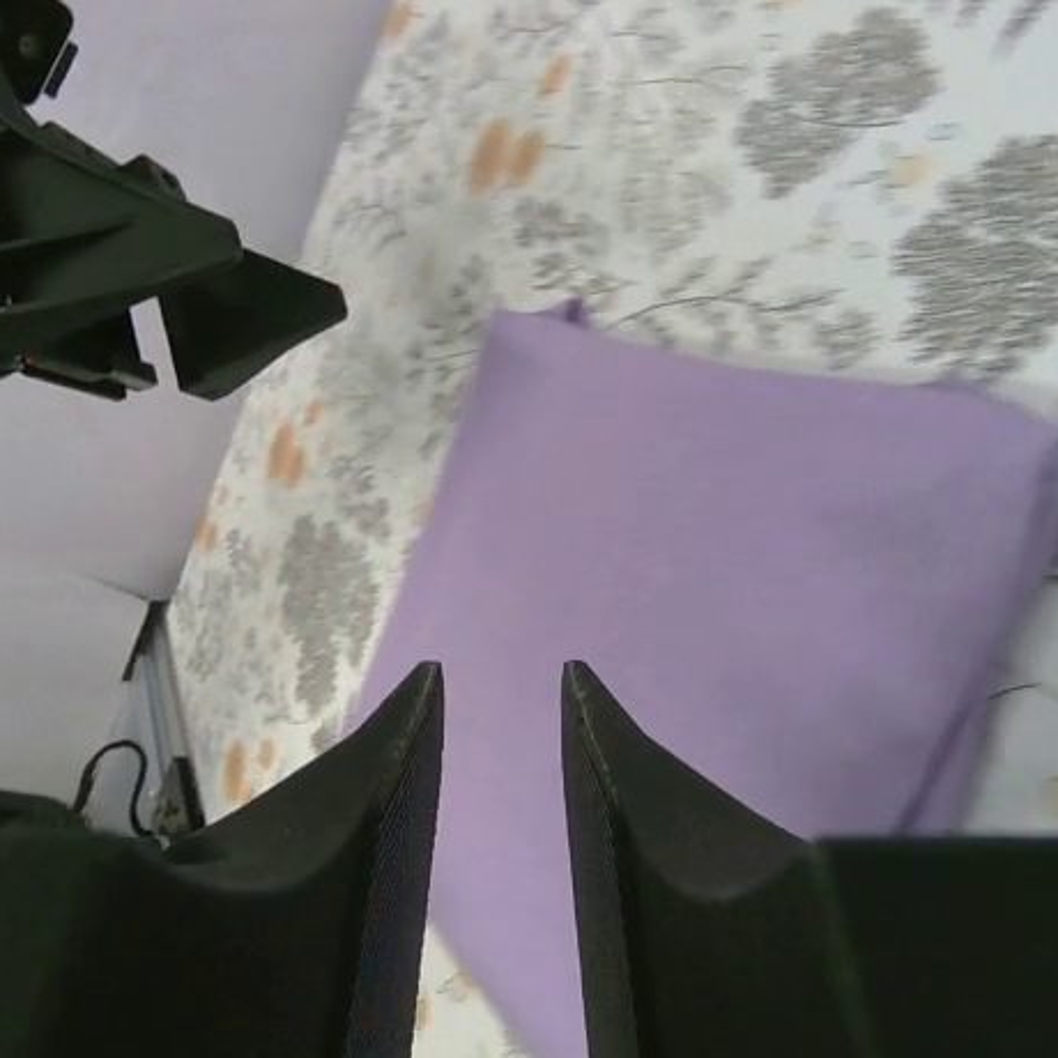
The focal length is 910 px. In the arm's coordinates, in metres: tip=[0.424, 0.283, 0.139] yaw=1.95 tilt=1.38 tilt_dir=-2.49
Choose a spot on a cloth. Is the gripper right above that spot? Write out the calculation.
Cloth: pixel (796, 564)
Spot straight below the gripper: (905, 750)
Offset right in the picture ≈ -0.026 m
Offset up in the picture ≈ 0.056 m
Picture right, in the arm's axes = (cos(yaw), sin(yaw)) = (cos(1.95), sin(1.95)) = (-0.370, 0.929)
Picture up, in the arm's axes = (-sin(yaw), cos(yaw)) = (-0.929, -0.370)
Move = offset right * picture right + offset up * picture up = -0.026 * (-0.370, 0.929) + 0.056 * (-0.929, -0.370) = (-0.042, -0.045) m
Target = tip + move = (0.424, 0.283) + (-0.042, -0.045) = (0.382, 0.238) m
Distance to move = sqrt((-0.042)^2 + (-0.045)^2) = 0.062 m
Lined up (within 0.02 m)? 0.062 >= 0.02, so no
